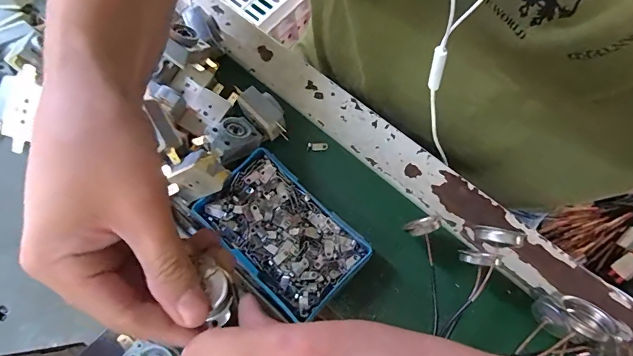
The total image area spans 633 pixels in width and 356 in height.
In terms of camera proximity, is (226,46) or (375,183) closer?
(375,183)

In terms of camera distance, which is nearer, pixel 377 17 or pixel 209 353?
pixel 209 353

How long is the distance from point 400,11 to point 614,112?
144 mm

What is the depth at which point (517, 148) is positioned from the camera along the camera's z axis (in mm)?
297

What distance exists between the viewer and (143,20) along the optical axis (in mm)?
214

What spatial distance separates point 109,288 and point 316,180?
6.97 inches

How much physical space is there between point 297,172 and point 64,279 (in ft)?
0.607

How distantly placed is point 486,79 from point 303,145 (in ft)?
0.477

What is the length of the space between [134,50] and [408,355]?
0.643 feet

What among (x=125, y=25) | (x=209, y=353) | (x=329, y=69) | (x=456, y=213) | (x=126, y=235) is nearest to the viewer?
(x=209, y=353)

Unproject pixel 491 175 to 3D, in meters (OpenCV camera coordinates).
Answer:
(0.152, -0.002, 0.335)

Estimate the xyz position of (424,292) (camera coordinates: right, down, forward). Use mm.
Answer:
(74, 78, 263)

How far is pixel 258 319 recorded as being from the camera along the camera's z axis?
17.7cm

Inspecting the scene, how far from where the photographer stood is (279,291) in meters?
0.268

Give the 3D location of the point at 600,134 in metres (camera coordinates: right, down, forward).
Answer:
(0.176, -0.027, 0.239)

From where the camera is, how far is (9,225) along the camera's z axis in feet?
0.900

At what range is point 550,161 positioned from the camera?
0.282 m

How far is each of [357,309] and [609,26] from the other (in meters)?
0.221

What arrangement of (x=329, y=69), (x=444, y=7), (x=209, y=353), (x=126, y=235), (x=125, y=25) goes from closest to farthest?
(x=209, y=353) → (x=126, y=235) → (x=125, y=25) → (x=444, y=7) → (x=329, y=69)

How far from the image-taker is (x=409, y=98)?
310 mm

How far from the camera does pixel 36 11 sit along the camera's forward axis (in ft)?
1.043

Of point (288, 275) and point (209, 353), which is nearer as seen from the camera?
point (209, 353)

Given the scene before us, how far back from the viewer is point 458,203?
0.291m
